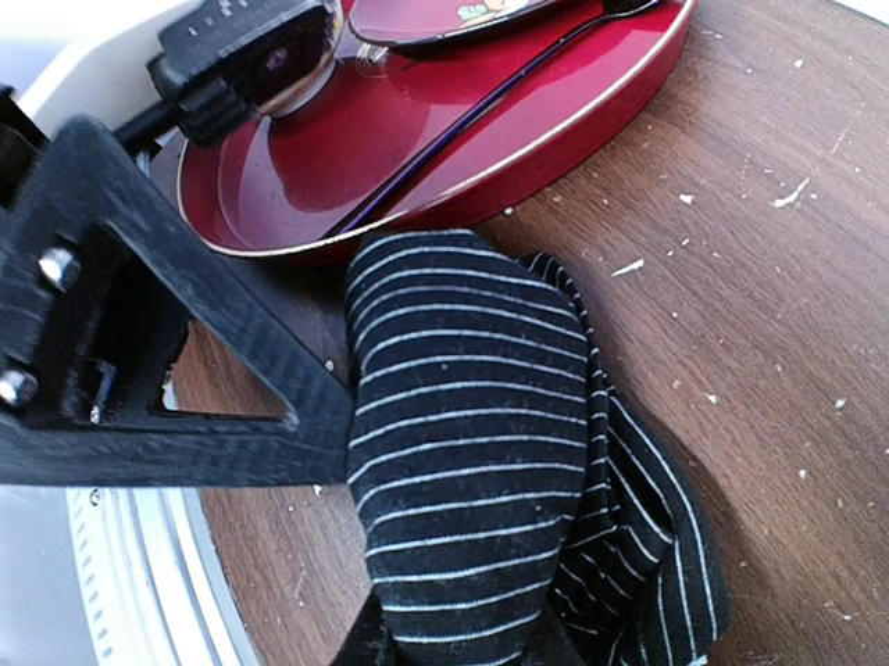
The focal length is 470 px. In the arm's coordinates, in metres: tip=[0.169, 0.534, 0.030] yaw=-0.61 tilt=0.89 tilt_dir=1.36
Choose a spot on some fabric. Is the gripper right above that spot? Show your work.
Fabric: at (535, 527)
Where the gripper would land: (457, 584)
Error right in the picture ≈ 0.023 m
Error up in the picture ≈ 0.012 m
Picture right, in the arm's axes = (cos(yaw), sin(yaw)) = (cos(-0.61), sin(-0.61)) = (0.820, -0.573)
Picture up, in the arm's axes = (-sin(yaw), cos(yaw)) = (0.573, 0.820)
Move = error right * picture right + error up * picture up = 0.023 * (0.820, -0.573) + 0.012 * (0.573, 0.820) = (0.026, -0.003) m
Target = tip + move = (0.169, 0.534) + (0.026, -0.003) = (0.195, 0.531) m
Distance to move = sqrt(0.026^2 + (-0.003)^2) = 0.026 m
Lined up (within 0.02 m)? 0.026 >= 0.02, so no
